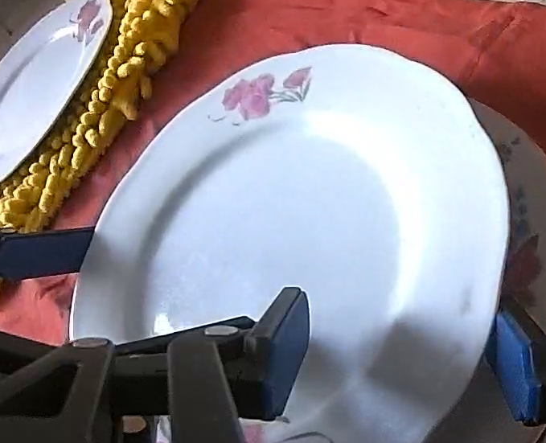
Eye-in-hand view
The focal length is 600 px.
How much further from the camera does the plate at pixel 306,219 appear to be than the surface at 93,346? 90 mm
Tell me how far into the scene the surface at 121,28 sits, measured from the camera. 380 mm
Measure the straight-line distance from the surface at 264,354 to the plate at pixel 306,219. 83 mm
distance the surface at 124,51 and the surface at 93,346 284 mm
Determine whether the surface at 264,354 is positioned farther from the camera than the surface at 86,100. No
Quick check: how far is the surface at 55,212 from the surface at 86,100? 71 mm
